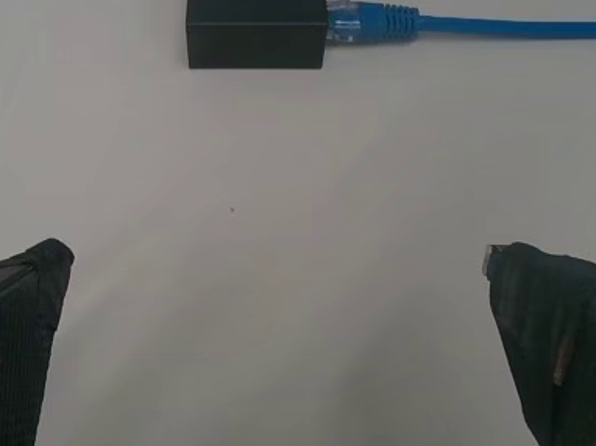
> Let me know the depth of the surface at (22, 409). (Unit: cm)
about 7.7 cm
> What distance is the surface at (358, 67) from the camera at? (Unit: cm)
about 20.3 cm
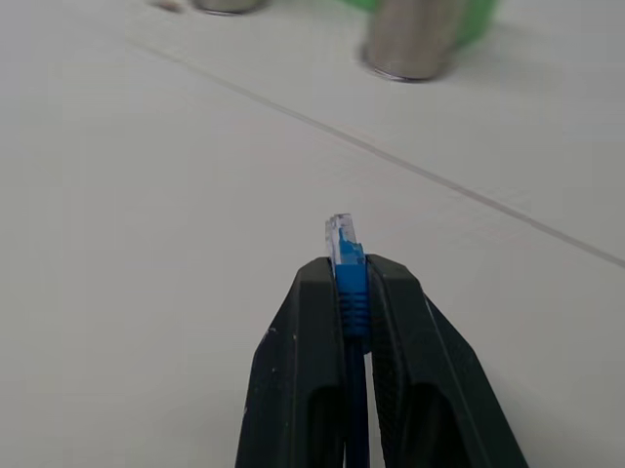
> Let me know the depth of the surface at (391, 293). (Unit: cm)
about 7.3 cm
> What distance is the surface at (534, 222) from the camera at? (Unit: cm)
about 20.6 cm
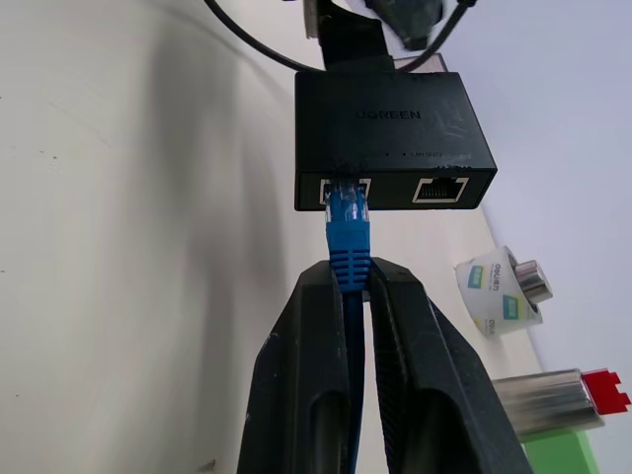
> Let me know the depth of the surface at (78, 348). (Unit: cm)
about 10.3 cm
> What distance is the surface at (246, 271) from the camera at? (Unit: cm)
about 16.7 cm
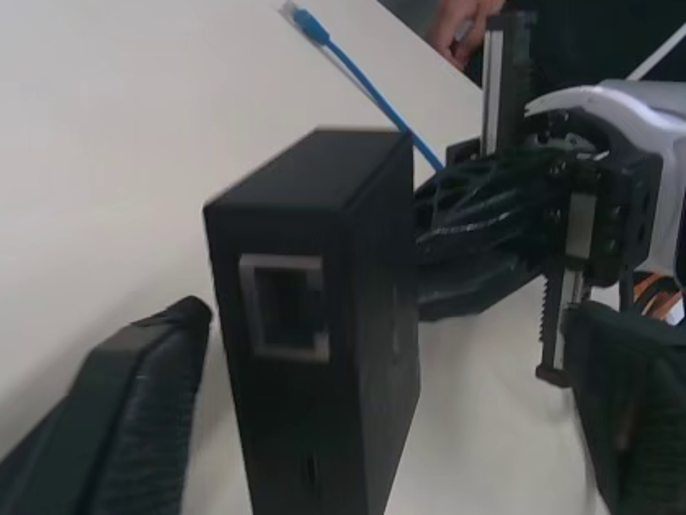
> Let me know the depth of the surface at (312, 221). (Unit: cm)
about 8.4 cm
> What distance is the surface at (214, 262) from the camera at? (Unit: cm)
about 8.8 cm
